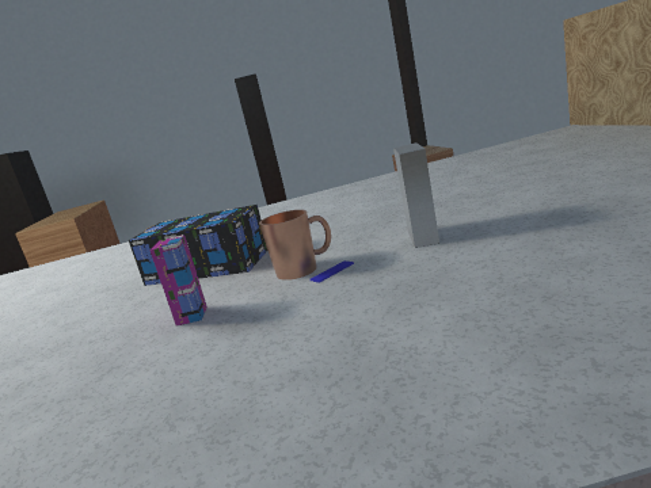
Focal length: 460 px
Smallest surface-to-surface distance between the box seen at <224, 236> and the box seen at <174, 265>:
5.1 inches
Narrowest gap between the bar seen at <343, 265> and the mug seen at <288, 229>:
0.9 inches
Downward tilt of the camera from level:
17 degrees
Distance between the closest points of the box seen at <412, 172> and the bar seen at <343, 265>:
3.9 inches
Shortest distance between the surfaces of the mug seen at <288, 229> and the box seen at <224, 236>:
2.3 inches
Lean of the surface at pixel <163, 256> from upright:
0 degrees
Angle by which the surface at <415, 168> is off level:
90 degrees
